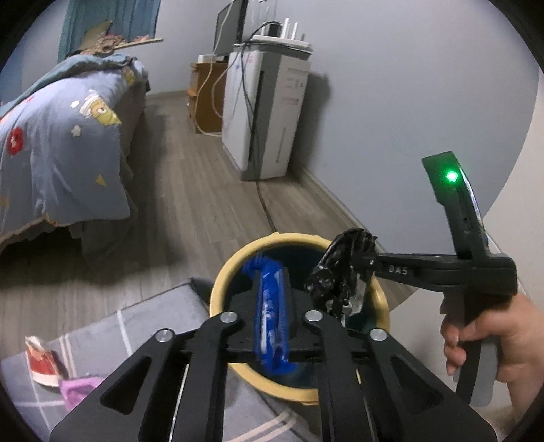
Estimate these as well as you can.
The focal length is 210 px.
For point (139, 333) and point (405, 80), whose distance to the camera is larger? Point (405, 80), by depth.
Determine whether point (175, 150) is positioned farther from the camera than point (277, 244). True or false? true
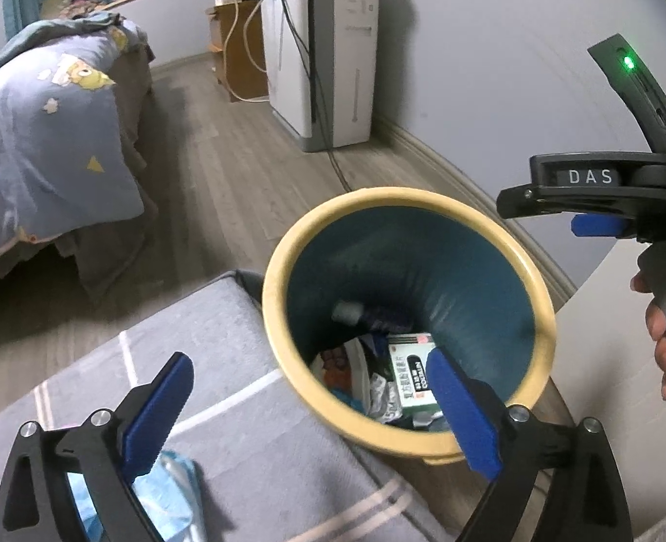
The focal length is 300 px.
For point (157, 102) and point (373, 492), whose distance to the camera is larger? Point (157, 102), by depth.
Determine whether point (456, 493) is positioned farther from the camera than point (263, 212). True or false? false
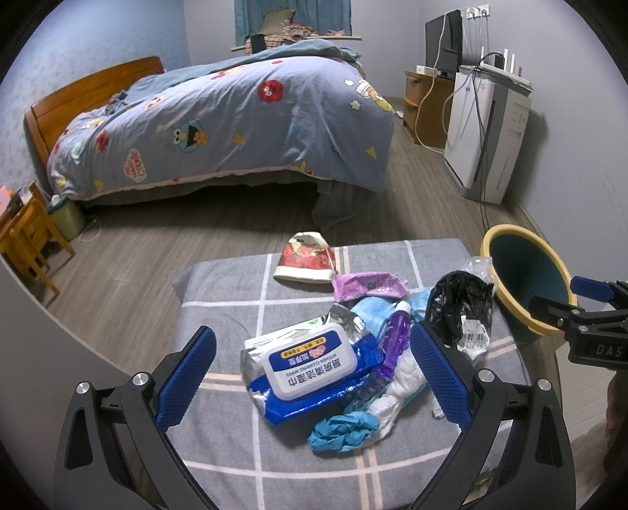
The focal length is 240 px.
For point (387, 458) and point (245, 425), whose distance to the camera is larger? Point (245, 425), by depth.
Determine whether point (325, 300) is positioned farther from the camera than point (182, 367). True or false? true
